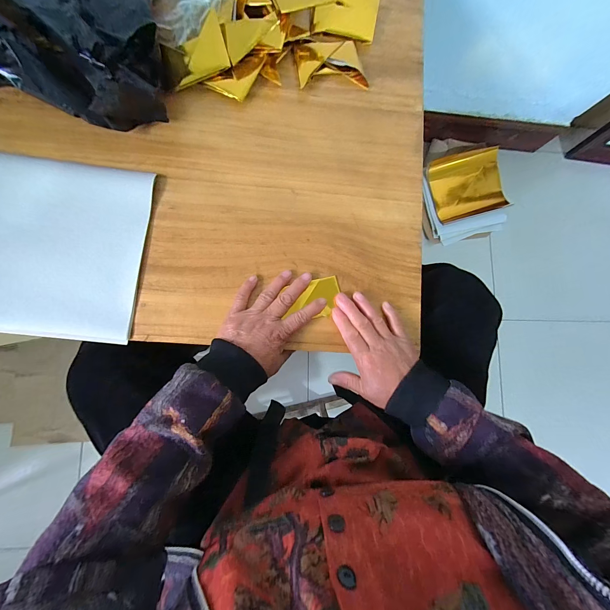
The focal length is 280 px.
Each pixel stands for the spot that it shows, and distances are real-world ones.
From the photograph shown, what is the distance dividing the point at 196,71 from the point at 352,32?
0.775 ft

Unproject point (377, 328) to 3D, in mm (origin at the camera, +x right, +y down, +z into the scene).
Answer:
(91, 30, 354)

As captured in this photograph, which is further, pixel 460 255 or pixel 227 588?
pixel 460 255

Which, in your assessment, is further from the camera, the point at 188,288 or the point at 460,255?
the point at 460,255

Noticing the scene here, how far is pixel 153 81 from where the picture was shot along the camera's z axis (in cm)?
36.8

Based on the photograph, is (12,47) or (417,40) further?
(417,40)

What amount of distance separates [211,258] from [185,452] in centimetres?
22.4

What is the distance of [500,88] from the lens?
2.467 ft

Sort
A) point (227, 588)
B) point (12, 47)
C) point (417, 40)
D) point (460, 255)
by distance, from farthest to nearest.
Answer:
point (460, 255) → point (417, 40) → point (12, 47) → point (227, 588)

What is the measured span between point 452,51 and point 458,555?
3.164 feet

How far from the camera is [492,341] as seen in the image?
409 millimetres

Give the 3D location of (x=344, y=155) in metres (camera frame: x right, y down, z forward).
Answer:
(0.056, -0.210, 0.397)

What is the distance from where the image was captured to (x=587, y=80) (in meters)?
0.71

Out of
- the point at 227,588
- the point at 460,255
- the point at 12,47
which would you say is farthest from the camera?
the point at 460,255

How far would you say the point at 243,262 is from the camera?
37.1cm

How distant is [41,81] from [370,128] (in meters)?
0.39

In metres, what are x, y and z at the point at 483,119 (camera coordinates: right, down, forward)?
(0.529, -0.549, 0.832)

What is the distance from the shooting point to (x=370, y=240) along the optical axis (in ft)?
1.27

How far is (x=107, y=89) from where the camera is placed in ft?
0.96

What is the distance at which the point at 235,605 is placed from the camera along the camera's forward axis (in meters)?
0.16

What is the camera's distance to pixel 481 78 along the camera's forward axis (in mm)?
733

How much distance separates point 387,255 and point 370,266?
0.091 feet

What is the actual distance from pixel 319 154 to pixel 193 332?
0.29 m
